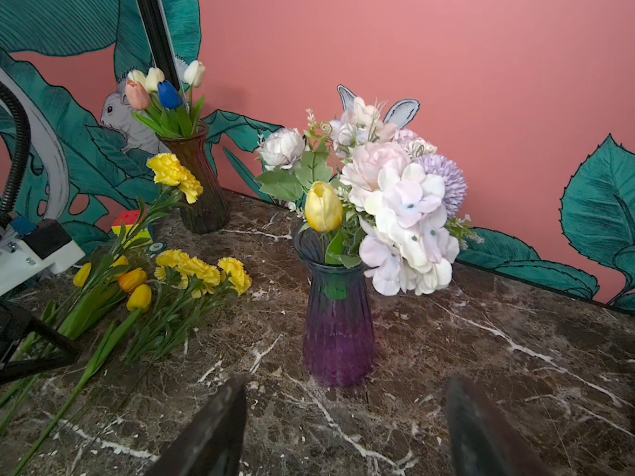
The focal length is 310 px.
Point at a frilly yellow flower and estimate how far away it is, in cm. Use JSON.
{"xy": [241, 281], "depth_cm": 54.4}
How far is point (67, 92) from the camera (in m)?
0.610
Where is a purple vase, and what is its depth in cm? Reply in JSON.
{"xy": [340, 347], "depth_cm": 39.1}
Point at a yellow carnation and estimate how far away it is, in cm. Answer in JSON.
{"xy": [163, 164], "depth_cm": 39.3}
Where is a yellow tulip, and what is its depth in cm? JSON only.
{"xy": [324, 211], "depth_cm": 25.8}
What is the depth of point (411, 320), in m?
0.532
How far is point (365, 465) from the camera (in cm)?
36.9
